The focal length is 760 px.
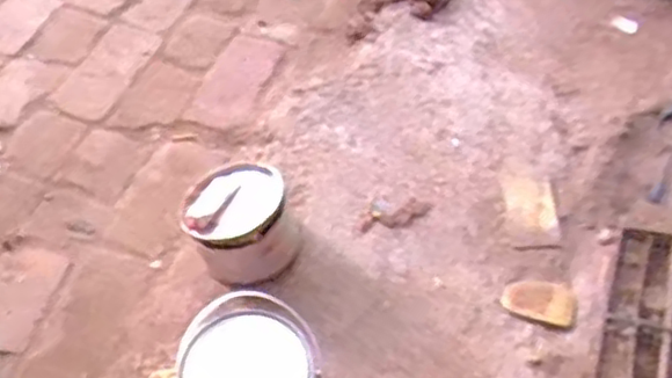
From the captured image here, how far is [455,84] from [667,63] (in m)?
0.384

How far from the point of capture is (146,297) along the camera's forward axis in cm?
108.3

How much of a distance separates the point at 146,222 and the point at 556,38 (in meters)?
0.813

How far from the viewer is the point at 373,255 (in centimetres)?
110.8

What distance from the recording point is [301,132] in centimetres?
124.1

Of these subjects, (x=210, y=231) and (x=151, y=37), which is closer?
(x=210, y=231)

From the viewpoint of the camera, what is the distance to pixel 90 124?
1.266 metres

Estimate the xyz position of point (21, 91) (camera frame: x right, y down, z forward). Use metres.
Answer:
(-0.539, -0.168, 1.301)

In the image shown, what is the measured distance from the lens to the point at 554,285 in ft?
3.502

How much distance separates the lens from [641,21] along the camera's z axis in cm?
138.7

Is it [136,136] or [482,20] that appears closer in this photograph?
[136,136]

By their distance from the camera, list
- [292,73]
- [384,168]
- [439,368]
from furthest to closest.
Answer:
[292,73] → [384,168] → [439,368]

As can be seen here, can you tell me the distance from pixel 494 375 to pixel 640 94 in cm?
58.6

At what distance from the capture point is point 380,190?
3.858 feet

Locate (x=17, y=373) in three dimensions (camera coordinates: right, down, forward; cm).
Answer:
(-42.2, 24.5, 100.8)

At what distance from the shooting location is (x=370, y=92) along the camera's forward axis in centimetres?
130.2

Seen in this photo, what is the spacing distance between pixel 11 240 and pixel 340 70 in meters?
0.605

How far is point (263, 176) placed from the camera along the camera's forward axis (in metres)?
1.075

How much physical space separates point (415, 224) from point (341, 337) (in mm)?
217

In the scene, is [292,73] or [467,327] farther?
[292,73]

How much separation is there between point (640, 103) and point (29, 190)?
100.3 centimetres

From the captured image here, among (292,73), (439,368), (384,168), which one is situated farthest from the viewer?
(292,73)

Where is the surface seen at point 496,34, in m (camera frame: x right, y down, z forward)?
(0.296, -0.285, 1.397)
